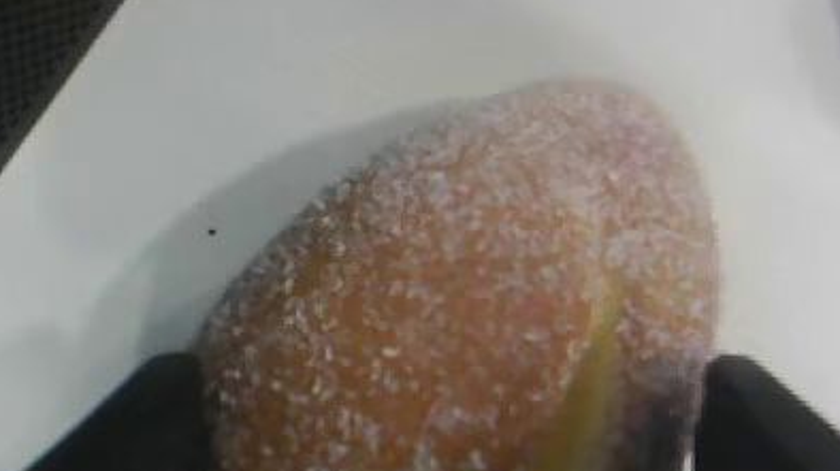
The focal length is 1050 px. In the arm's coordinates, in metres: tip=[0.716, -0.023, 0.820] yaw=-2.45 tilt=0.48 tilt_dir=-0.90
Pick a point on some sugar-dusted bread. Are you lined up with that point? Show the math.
Sugar-dusted bread: at (453, 365)
Going straight down, the gripper lands at: (452, 437)
Offset right in the picture: about 0.000 m
Offset up in the picture: about 0.009 m
Picture right, in the arm's axes = (cos(yaw), sin(yaw)) = (cos(-2.45), sin(-2.45)) = (-0.770, -0.638)
Picture up, in the arm's axes = (-sin(yaw), cos(yaw)) = (0.638, -0.770)
Move = offset right * picture right + offset up * picture up = 0.000 * (-0.770, -0.638) + 0.009 * (0.638, -0.770) = (0.006, -0.007) m
Target = tip + move = (0.716, -0.023) + (0.006, -0.007) = (0.722, -0.030) m
Distance to move = sqrt(0.006^2 + (-0.007)^2) = 0.009 m
Lined up (within 0.02 m)? 0.009 < 0.02, so yes
